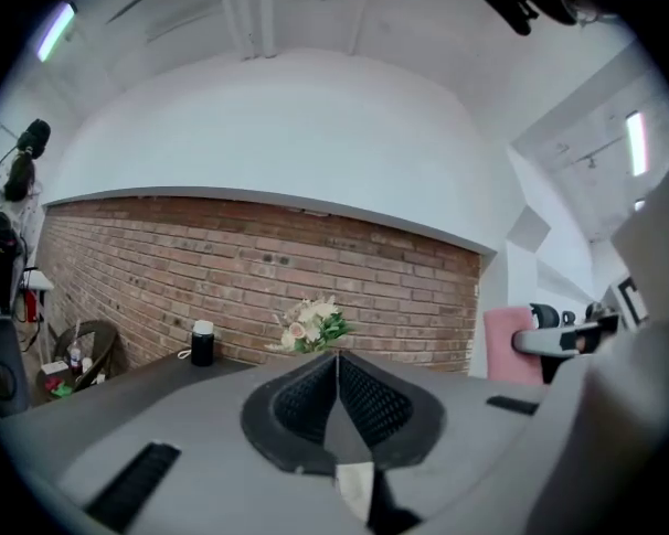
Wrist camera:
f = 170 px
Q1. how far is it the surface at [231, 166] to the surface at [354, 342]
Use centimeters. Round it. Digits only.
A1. 90

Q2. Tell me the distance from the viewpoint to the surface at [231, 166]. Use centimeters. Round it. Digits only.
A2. 56

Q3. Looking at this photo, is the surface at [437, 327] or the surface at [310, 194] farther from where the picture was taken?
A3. surface at [437, 327]

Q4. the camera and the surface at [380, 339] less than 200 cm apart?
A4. yep

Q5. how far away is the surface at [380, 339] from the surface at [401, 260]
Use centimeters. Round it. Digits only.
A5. 37

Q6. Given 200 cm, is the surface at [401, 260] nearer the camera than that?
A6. yep

